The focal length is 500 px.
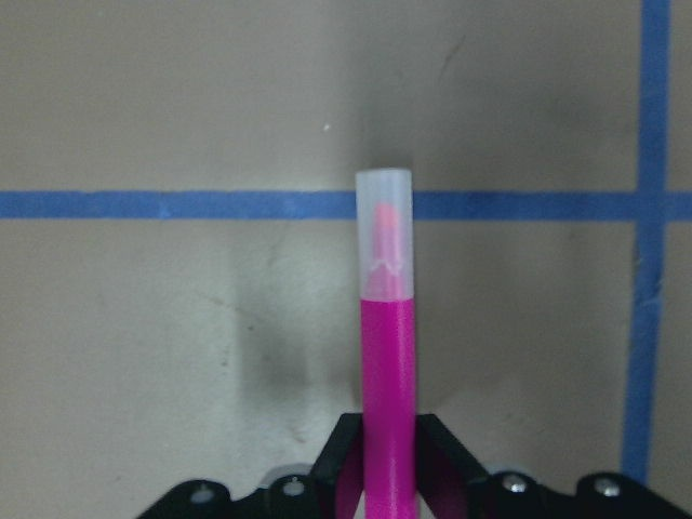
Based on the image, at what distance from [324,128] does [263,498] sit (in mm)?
121

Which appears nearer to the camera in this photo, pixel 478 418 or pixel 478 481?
pixel 478 481

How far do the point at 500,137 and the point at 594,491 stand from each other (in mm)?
116

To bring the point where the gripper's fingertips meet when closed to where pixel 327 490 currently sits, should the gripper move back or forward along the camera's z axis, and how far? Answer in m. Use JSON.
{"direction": "back", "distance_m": 0.047}

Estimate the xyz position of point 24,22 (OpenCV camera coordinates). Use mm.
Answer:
(-117, -86, 179)

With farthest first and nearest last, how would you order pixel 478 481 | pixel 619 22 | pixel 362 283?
pixel 619 22, pixel 362 283, pixel 478 481

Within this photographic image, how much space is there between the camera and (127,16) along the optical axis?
17.8cm

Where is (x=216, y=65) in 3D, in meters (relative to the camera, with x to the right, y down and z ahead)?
(-0.047, -0.069, 0.177)

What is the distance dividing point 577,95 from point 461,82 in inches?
1.60

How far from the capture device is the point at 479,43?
0.571 ft

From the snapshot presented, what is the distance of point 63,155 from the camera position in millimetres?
180

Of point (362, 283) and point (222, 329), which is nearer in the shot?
point (362, 283)

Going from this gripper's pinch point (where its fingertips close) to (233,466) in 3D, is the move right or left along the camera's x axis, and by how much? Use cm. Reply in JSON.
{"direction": "left", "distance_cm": 5.4}

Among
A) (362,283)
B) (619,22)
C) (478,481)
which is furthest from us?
(619,22)

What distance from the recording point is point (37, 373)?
0.183 m

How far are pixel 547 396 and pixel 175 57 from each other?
178mm

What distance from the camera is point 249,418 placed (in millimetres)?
181

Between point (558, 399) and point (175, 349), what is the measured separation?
0.138m

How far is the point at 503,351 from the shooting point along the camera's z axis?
0.178 meters

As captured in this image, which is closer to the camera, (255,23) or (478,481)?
(478,481)

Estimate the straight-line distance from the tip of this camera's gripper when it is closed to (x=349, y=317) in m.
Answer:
0.044

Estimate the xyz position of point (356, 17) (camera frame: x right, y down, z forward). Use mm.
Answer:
(3, -85, 175)

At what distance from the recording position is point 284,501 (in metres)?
0.104

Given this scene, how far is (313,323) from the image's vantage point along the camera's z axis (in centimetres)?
17.9

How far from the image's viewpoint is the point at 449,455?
12.5cm

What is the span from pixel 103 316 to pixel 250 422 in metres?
0.066

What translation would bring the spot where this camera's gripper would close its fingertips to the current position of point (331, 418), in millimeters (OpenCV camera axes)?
(-19, -1, 20)
